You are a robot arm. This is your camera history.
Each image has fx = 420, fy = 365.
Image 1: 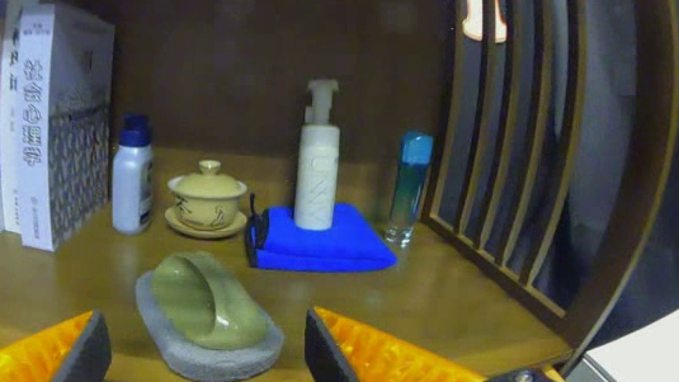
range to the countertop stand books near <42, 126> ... 268 millimeters.
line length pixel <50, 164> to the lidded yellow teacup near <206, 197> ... 152 millimeters.
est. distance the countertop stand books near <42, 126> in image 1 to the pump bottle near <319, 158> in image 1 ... 280 millimeters.
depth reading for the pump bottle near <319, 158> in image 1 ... 447 millimeters.
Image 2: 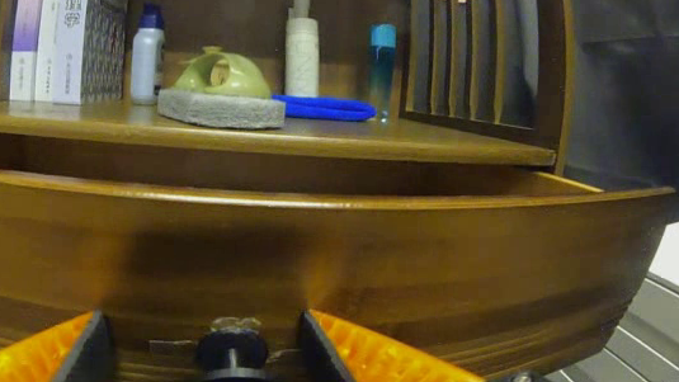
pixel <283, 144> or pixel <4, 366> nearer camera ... Pixel <4, 366>.
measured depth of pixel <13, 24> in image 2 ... 312 millimeters.
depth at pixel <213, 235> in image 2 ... 133 millimeters.
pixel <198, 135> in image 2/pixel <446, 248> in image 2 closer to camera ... Pixel <446, 248> in image 2.
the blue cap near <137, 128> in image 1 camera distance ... 358 millimeters.
